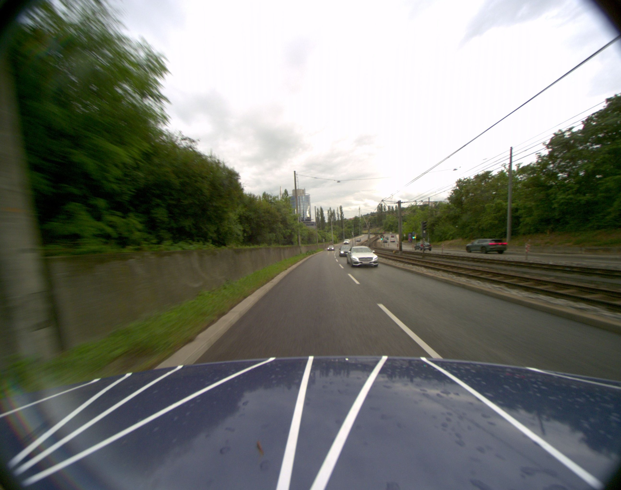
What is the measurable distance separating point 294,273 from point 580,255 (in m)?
22.4

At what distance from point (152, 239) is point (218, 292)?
104 inches

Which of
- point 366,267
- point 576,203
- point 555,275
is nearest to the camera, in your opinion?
point 555,275

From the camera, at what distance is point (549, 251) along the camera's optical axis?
2078 cm

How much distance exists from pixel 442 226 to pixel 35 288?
189 feet

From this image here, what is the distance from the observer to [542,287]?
7681mm

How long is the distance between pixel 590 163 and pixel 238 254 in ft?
94.9

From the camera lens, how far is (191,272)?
5.75 meters

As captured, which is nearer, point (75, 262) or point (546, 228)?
point (75, 262)

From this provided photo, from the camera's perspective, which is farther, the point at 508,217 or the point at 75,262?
the point at 508,217

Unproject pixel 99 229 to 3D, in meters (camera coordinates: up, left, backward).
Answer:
(0.39, 4.68, -4.79)

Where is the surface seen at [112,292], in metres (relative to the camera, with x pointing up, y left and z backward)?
(-0.71, 3.20, -3.50)

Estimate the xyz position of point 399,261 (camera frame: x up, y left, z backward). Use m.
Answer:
(-1.15, -7.37, -18.34)

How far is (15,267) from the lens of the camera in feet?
7.78

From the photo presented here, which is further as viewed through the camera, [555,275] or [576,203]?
[576,203]

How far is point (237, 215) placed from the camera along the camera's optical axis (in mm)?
11889

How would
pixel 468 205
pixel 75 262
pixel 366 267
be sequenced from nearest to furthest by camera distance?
pixel 75 262
pixel 366 267
pixel 468 205

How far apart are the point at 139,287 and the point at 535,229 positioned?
3468 centimetres

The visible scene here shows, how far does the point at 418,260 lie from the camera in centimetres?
1817

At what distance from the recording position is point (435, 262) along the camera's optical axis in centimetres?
1684

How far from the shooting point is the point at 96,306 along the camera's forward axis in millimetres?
3239

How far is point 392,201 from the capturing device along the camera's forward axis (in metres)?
25.8

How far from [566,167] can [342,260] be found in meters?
22.2
